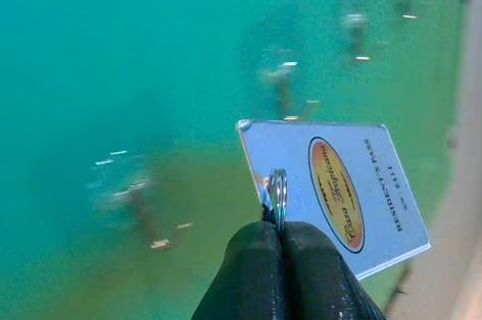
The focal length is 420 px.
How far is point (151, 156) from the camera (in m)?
0.16
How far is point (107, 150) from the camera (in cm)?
14.4
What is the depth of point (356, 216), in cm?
14.5
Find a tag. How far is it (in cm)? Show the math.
Pixel: (349, 190)
Endpoints: (307, 122), (367, 275)
Apparent span = √((367 − 307)² + (275 − 122)²) = 164 px
Physical span ≈ 5.5 cm
Depth = focal length × physical span ÷ apparent span = 420 × 5.5 ÷ 164 = 14.1 cm
